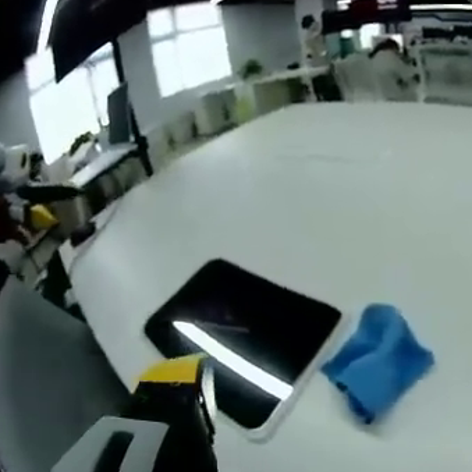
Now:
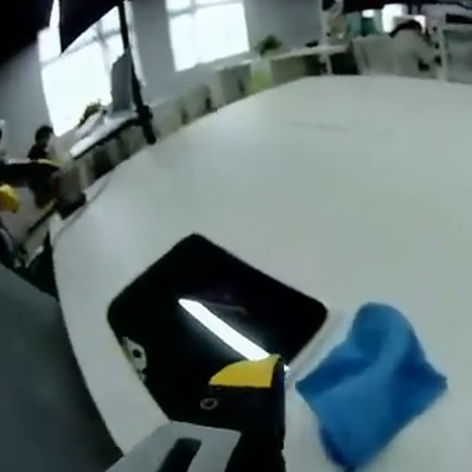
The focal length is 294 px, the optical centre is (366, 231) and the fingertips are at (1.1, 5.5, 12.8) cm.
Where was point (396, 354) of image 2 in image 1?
[394, 339]
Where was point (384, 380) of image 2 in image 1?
[387, 358]
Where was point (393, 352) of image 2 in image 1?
[392, 338]
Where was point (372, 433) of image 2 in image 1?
[382, 392]
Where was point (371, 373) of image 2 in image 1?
[376, 354]
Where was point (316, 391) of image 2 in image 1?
[339, 369]
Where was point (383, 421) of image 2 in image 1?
[389, 384]
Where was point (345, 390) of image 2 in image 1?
[359, 367]
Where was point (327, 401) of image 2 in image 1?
[348, 373]
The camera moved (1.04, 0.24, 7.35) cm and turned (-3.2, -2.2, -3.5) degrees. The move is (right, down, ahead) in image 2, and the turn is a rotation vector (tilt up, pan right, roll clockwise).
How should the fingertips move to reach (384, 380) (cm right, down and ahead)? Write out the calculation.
In image 1: (387, 358)
Lens distortion: too large to triangulate
Depth ≈ 16.2 cm
Right of the camera ≈ 1.1 cm
Down from the camera ≈ 9.1 cm
From the fingertips = (right, down, depth) - fingertips = (1.1, 9.1, 16.2) - (1.1, 5.5, 12.8) = (0.0, 3.6, 3.4) cm
If I closed now, would that point be between the fingertips? no
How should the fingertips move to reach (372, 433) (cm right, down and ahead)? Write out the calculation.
In image 1: (382, 392)
Lens distortion: too large to triangulate
Depth ≈ 13.3 cm
Right of the camera ≈ 0.3 cm
Down from the camera ≈ 11.0 cm
From the fingertips = (right, down, depth) - fingertips = (0.3, 11.0, 13.3) - (1.1, 5.5, 12.8) = (-0.8, 5.5, 0.5) cm
If I closed now, would that point be between the fingertips? no
